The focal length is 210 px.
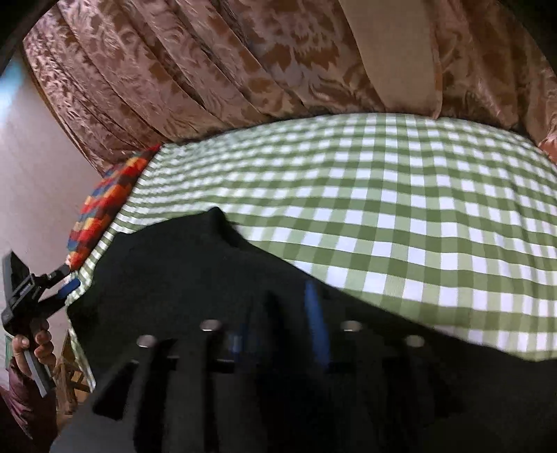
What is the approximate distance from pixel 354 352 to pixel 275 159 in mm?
244

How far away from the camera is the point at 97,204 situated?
1.374ft

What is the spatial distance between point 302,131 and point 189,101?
0.245m

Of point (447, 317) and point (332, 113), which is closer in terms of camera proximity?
point (447, 317)

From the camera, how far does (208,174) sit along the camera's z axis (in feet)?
1.030

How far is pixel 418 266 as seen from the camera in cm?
12.1

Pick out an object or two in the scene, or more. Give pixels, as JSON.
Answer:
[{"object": "black pants", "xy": [209, 272]}]

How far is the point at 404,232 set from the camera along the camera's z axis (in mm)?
140

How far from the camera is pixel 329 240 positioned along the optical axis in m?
0.161

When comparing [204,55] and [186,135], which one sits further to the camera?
[186,135]

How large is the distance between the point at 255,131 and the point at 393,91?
243 mm

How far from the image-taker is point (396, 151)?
0.192 metres

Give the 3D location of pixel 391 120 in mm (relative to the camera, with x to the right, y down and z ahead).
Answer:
(153, -152, 229)

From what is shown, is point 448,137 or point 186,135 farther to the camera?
point 186,135

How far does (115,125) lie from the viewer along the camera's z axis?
478 millimetres

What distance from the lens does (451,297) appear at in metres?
0.099

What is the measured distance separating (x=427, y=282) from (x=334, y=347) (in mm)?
88

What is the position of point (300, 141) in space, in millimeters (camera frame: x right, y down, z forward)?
(31, -125, 271)
